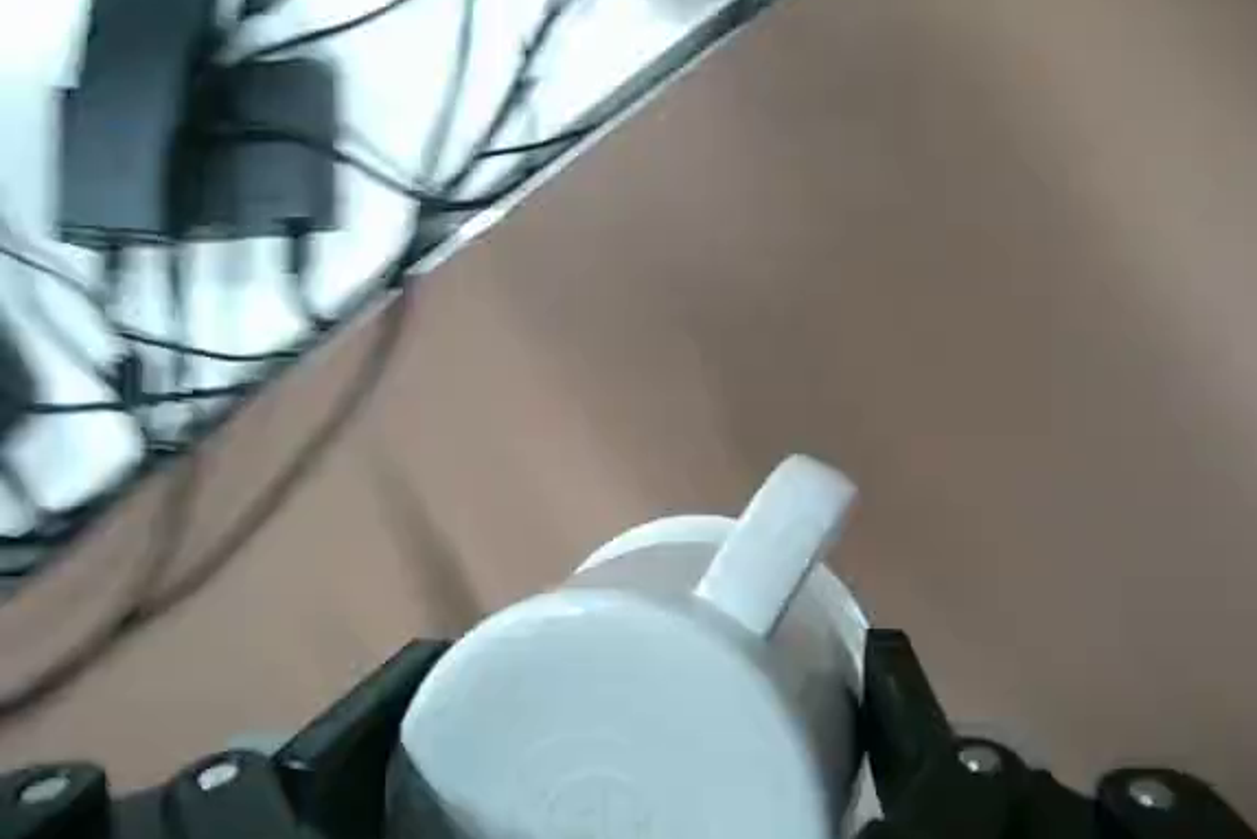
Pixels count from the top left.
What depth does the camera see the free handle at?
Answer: 13.1 centimetres
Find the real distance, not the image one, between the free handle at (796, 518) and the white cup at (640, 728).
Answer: 3.9 centimetres
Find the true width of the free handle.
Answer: 1.3 centimetres
